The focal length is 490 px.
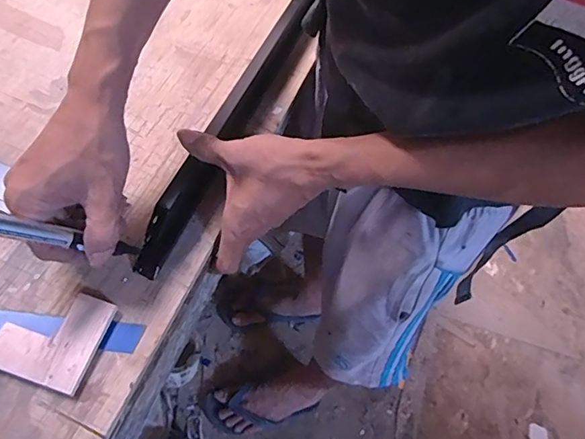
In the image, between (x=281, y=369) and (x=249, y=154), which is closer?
(x=249, y=154)

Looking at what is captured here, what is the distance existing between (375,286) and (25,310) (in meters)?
0.371

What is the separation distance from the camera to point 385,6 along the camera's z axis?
308mm

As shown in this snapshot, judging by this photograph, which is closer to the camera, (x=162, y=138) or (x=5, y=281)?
(x=5, y=281)

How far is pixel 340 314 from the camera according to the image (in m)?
0.684

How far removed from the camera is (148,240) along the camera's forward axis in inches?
16.31

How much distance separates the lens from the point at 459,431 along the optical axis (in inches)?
47.23

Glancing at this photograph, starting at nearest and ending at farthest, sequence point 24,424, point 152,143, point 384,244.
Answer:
point 24,424 → point 152,143 → point 384,244

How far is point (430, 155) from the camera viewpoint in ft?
1.152

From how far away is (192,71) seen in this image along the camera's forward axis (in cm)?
55.1

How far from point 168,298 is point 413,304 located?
0.975 feet

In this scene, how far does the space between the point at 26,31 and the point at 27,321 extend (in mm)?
353

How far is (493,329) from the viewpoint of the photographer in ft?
4.446

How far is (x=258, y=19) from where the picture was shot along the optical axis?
61.8 cm

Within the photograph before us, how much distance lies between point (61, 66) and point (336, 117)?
31.7cm

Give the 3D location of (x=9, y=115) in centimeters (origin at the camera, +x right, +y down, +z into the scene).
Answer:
(-28.9, -10.7, 48.0)

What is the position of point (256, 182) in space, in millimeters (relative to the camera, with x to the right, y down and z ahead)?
(-31, -32, 410)

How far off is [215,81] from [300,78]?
10.2 centimetres

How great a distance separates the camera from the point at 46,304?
1.287 feet

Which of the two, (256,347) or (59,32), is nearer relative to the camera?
(59,32)

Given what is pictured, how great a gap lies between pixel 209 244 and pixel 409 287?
23.8 centimetres

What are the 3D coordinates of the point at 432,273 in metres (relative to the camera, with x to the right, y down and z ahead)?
(0.151, 0.057, 0.544)

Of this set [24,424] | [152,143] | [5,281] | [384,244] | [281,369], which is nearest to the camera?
[24,424]
